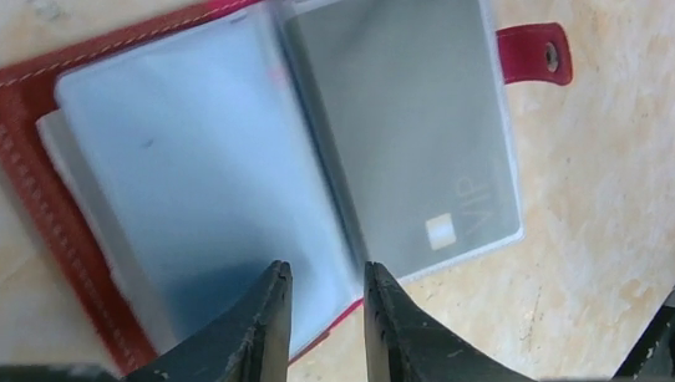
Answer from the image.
the camera and the grey card marked VIP located at (411, 120) more than 30 cm apart? Reply YES or NO.
NO
Out of the spot at (609, 294) and the spot at (127, 16), which is closer in? Tell me briefly.
The spot at (127, 16) is closer to the camera.
How long would a straight line from the card holder located at (199, 143) to the grey card marked VIP located at (411, 120) be, in centimeters? Tell me briefly.
I'd say 6 cm.
Is the spot at (665, 86) or the spot at (181, 322) the nearer one? Tell me briefly.
Pretty sure it's the spot at (181, 322).
